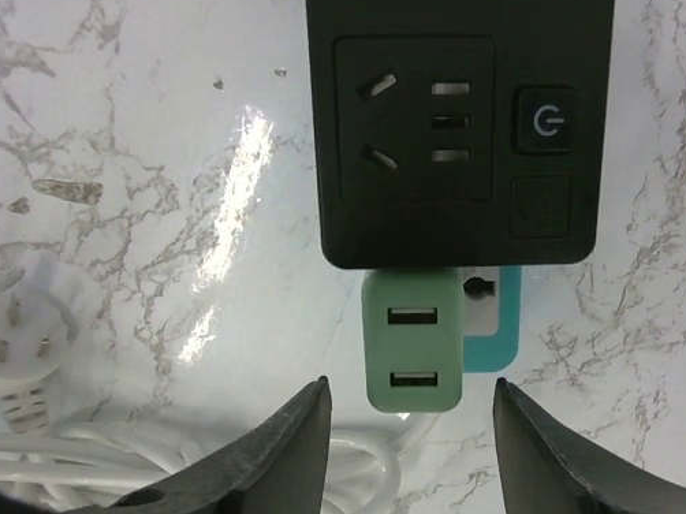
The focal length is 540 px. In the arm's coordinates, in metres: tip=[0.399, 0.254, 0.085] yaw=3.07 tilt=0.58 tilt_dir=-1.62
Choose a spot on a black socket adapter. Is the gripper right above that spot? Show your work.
Black socket adapter: pixel (458, 100)
Spot straight below the gripper: (411, 394)
Error right in the picture ≈ 0.010 m
Error up in the picture ≈ 0.074 m
Picture right, in the arm's axes = (cos(yaw), sin(yaw)) = (cos(3.07), sin(3.07)) = (-0.997, 0.072)
Picture up, in the arm's axes = (-sin(yaw), cos(yaw)) = (-0.072, -0.997)
Move = error right × picture right + error up × picture up = 0.010 × (-0.997, 0.072) + 0.074 × (-0.072, -0.997) = (-0.015, -0.073) m
New position = tip + move = (0.399, 0.254) + (-0.015, -0.073) = (0.384, 0.181) m
Distance to move = √((-0.015)² + (-0.073)²) = 0.075 m
Lined up (within 0.02 m)? 0.075 ≥ 0.02, so no
